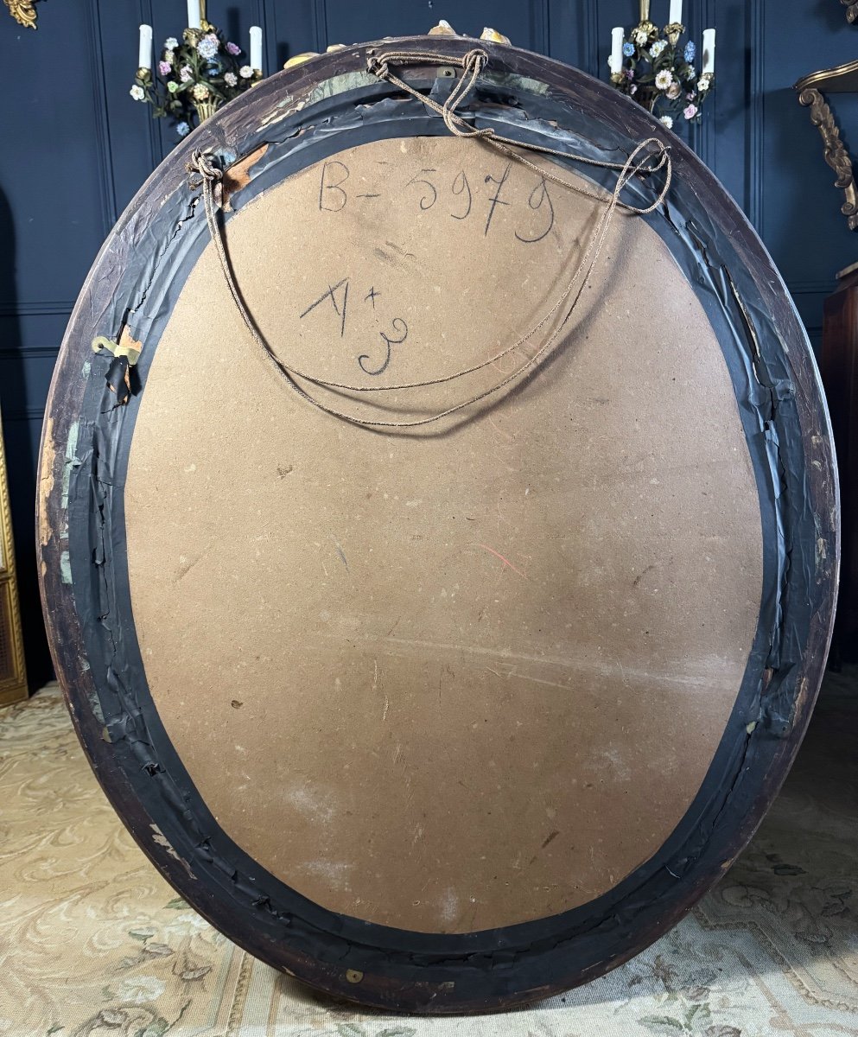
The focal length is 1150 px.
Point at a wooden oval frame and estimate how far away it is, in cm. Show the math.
Location: (778, 690)
Edges: (458, 1009), (473, 43)
Span in the image = sqrt((473 - 458)**2 + (1009 - 43)**2) = 966 px
Actual span ~ 108.0 cm
Depth = focal length * actual span / span in the image = 1150 * 108.0 / 966 = 128.6 cm
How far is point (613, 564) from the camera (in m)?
1.28
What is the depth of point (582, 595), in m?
1.28
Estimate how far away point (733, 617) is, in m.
1.28
